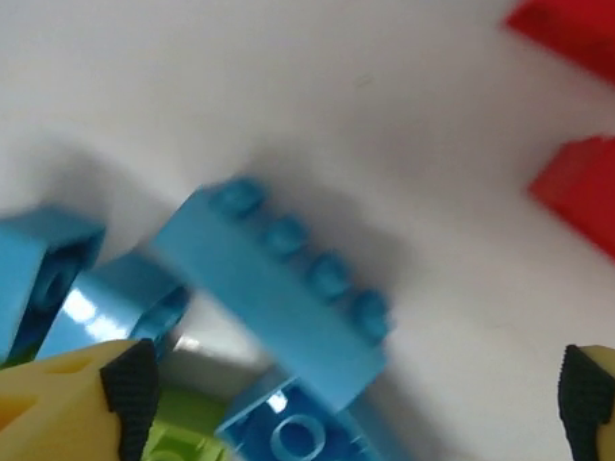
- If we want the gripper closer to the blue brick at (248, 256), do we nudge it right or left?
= left
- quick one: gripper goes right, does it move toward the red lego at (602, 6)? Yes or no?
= yes
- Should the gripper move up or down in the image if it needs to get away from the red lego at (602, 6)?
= down
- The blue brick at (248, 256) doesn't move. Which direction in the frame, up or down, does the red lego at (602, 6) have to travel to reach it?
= down
